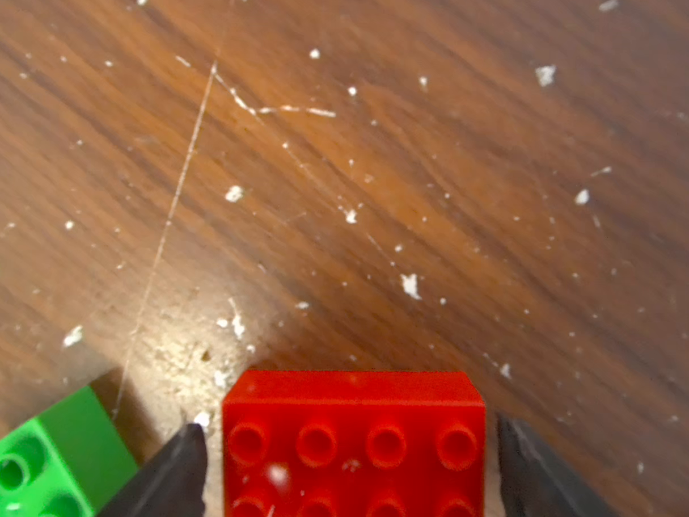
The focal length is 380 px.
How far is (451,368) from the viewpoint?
0.364 feet

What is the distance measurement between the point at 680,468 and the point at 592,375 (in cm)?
3.4

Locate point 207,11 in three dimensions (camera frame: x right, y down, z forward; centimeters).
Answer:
(-3.9, -6.6, 10.4)

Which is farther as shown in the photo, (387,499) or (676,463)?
(676,463)

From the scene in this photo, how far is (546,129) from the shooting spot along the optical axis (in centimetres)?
10.4

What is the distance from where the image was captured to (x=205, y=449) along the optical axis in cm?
10.3

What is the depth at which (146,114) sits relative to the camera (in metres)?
0.107

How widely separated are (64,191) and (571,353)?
0.151 m

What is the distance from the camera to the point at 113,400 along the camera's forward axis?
0.114 m

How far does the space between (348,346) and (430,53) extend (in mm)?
80

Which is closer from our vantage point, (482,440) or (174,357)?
(482,440)

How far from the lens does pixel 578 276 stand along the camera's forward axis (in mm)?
108

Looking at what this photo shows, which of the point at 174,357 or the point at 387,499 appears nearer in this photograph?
the point at 387,499

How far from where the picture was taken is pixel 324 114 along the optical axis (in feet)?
0.346

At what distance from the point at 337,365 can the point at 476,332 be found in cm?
4.0

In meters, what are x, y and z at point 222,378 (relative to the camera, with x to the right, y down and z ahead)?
(-0.035, 0.032, 0.113)

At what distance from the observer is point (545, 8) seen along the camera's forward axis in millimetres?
102

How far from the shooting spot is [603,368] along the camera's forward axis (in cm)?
11.0

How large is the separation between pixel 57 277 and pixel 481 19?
0.140 metres

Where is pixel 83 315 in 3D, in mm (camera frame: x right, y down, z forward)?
(-76, 15, 112)

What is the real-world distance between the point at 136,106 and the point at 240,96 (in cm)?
3.0
